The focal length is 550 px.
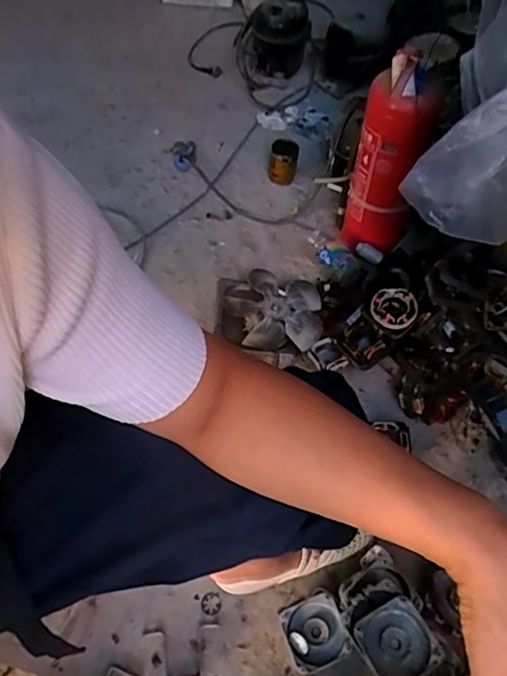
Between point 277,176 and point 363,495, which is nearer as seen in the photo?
point 363,495

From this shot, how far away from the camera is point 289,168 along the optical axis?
1.25 metres

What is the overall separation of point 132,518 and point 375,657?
1.383 feet

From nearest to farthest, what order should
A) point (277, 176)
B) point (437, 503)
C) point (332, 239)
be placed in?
point (437, 503) → point (332, 239) → point (277, 176)

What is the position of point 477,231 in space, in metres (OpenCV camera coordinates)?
(0.257, -0.122, 0.631)

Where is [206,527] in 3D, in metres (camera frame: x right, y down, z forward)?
(-0.038, 0.152, 0.443)

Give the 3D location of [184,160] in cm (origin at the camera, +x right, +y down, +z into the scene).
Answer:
(-16.5, -42.4, 131.3)

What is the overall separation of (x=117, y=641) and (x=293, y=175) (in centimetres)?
98.7

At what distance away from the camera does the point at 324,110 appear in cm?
144.3

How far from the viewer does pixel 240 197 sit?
1.28 metres

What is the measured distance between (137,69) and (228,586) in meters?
1.36

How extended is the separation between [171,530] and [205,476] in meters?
0.06

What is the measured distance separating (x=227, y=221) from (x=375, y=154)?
0.38 m

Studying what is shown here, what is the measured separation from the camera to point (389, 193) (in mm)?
1043

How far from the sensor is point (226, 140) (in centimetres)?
136.7

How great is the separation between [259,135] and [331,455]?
1198 mm

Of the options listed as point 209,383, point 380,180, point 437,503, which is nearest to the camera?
point 437,503

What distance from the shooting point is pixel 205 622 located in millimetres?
781

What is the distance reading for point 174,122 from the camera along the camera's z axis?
1382 mm

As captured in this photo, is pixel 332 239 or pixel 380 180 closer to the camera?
pixel 380 180

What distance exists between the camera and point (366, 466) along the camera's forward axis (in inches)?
13.66

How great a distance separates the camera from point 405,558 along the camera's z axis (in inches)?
32.87

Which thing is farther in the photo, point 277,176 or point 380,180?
point 277,176
